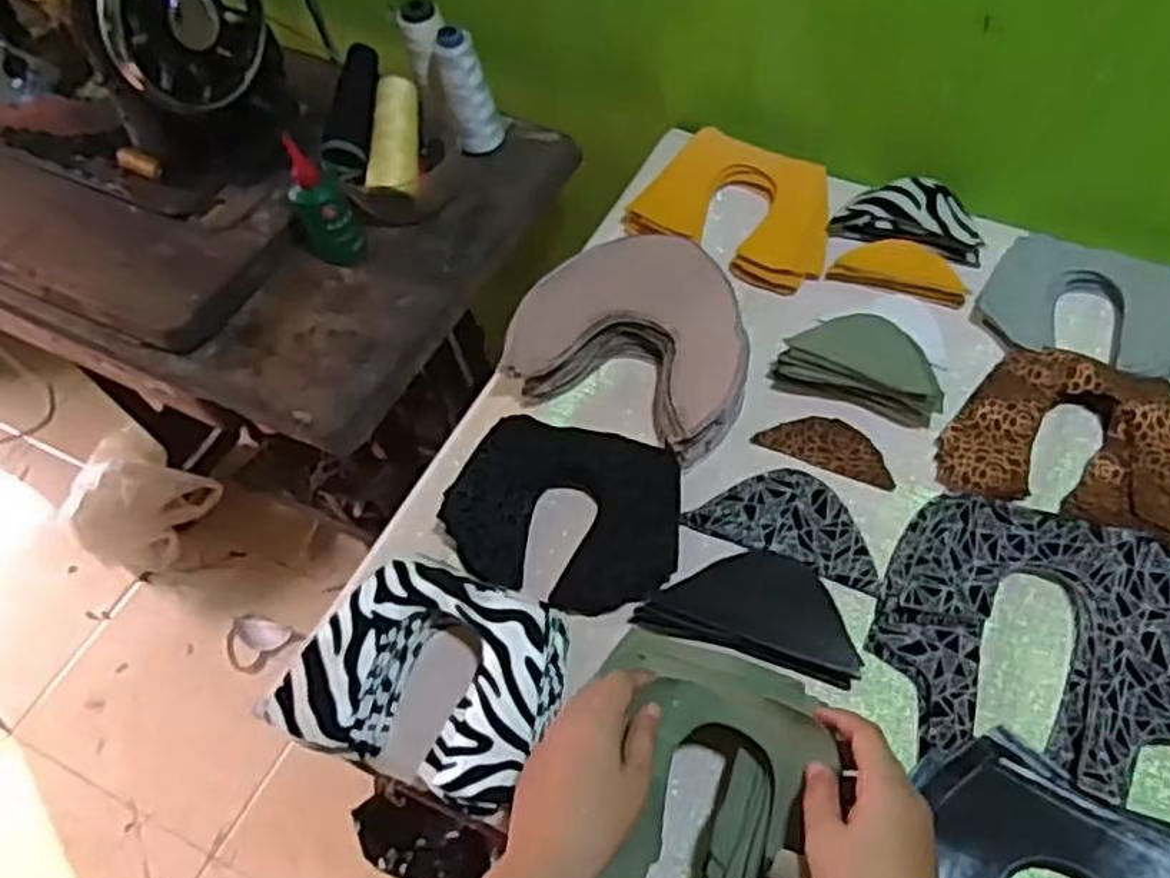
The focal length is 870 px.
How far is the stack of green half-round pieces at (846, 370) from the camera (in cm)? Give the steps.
Opposite edges: (778, 354), (943, 405)
Real size ≈ 13.2 cm
Size in the image = √((943 - 778)² + (405 - 354)²) = 173 px
Depth = focal length × real size / size in the image = 870 × 13.2 / 173 = 66.4 cm
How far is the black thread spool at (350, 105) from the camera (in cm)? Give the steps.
Opposite edges: (362, 43), (341, 178)
Real size ≈ 12.1 cm
Size in the image = √((362 - 341)² + (178 - 43)²) = 137 px
Depth = focal length × real size / size in the image = 870 × 12.1 / 137 = 76.8 cm
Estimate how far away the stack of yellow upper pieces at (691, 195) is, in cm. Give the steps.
Opposite edges: (628, 206), (822, 273)
Real size ≈ 18.0 cm
Size in the image = √((822 - 628)² + (273 - 206)²) = 205 px
Depth = focal length × real size / size in the image = 870 × 18.0 / 205 = 76.4 cm
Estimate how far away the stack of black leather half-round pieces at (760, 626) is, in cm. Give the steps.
Opposite edges: (634, 610), (859, 679)
Real size ≈ 15.9 cm
Size in the image = √((859 - 634)² + (679 - 610)²) = 235 px
Depth = focal length × real size / size in the image = 870 × 15.9 / 235 = 58.9 cm
